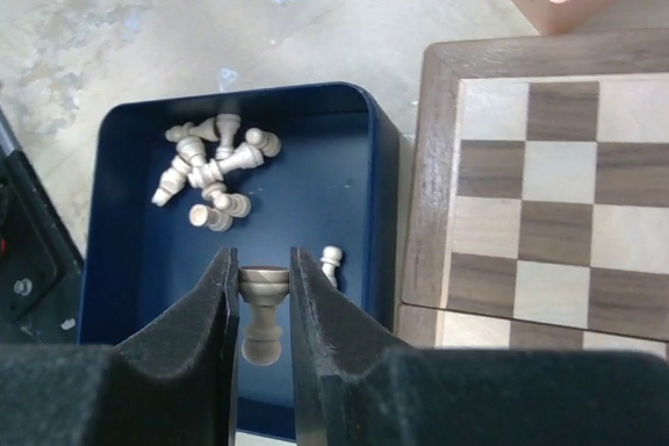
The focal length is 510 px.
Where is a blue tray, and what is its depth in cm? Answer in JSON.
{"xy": [321, 191], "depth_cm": 31.6}
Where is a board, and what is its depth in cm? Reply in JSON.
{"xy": [581, 249], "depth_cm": 23.3}
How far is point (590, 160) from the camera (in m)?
0.236
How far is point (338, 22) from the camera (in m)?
0.329
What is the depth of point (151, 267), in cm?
36.2
